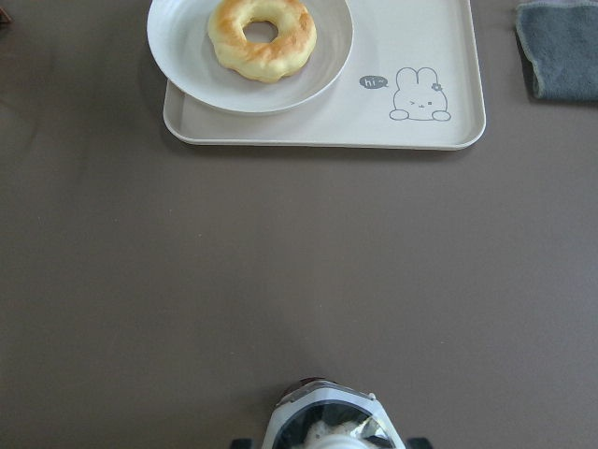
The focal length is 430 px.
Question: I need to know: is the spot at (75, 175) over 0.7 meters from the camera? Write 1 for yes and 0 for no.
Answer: 0

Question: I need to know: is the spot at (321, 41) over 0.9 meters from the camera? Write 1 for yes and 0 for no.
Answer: 0

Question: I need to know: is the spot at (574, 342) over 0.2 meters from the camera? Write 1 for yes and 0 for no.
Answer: 1

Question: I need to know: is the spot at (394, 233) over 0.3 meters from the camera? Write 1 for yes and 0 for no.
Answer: 1

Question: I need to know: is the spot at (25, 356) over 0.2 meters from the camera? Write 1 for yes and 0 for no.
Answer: 1

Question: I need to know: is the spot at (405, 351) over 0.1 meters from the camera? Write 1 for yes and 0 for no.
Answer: 1

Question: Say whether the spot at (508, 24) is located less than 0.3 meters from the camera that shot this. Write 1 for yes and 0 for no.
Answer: 0

